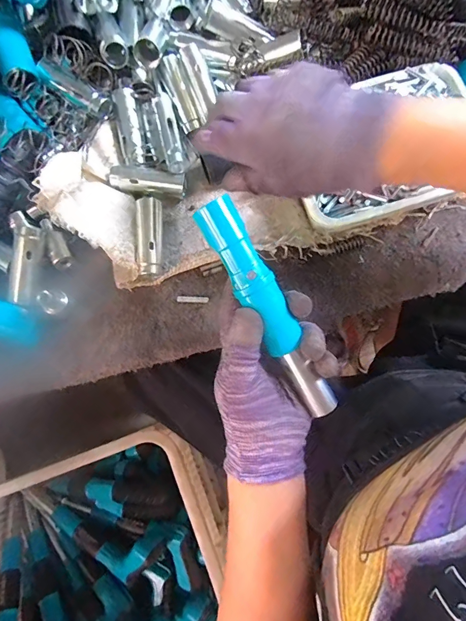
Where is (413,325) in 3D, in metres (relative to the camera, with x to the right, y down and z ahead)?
(0.246, 0.020, 0.499)

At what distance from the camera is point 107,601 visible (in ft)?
2.139

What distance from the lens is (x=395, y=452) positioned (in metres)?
0.313

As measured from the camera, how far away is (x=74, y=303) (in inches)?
13.62

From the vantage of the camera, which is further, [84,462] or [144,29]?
[84,462]

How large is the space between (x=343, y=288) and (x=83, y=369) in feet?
0.825

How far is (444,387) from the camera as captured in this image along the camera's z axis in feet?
1.198

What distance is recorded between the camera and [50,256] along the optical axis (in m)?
0.337

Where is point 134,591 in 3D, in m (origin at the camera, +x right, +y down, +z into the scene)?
(-0.180, 0.514, 0.672)

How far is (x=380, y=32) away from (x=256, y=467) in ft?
1.254

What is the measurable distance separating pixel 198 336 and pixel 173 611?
24.86 inches

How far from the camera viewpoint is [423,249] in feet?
1.136

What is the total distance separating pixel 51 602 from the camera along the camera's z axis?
630 mm

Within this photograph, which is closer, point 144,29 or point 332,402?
point 332,402

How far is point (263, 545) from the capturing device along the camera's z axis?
268 millimetres

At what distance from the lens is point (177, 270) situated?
34.2 cm

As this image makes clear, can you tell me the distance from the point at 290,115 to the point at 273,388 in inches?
7.25

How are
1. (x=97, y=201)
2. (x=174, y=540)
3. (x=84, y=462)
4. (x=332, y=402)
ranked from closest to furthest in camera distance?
1. (x=332, y=402)
2. (x=97, y=201)
3. (x=84, y=462)
4. (x=174, y=540)

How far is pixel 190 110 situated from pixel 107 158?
0.093 metres

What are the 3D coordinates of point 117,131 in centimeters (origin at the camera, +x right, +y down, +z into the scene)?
(-11.2, -17.4, 35.7)

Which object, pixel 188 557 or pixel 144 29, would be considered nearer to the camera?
pixel 144 29

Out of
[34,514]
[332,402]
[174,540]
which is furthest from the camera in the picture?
[34,514]
